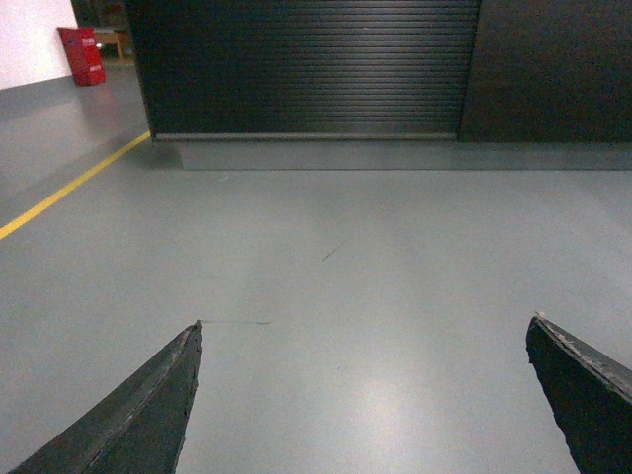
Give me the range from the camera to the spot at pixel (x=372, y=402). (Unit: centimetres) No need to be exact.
About 78 centimetres

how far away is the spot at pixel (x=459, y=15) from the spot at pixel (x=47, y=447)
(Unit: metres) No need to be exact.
About 1.75 metres

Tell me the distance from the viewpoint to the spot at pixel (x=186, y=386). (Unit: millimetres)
About 88 millimetres

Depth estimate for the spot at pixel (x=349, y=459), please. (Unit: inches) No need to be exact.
About 27 inches

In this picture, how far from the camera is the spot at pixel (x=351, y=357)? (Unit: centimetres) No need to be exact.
About 87 centimetres

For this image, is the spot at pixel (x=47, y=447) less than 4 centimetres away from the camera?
No

